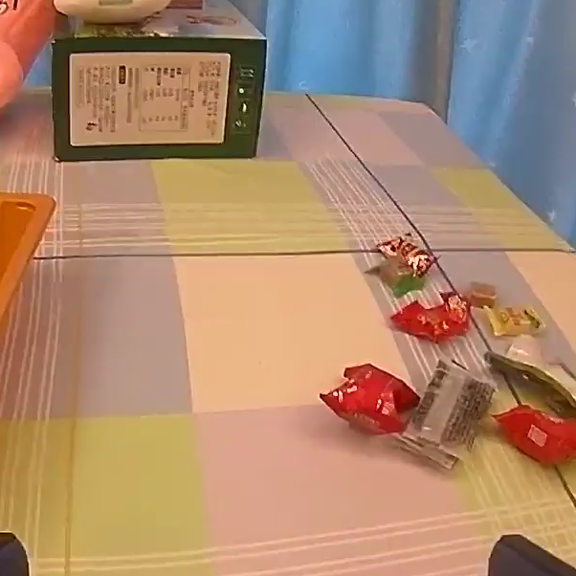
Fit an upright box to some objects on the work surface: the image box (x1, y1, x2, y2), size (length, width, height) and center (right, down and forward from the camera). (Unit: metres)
- red wrapped candy: [321, 364, 420, 434], [0.048, 0.041, 0.031], [0.049, 0.070, 0.417] m

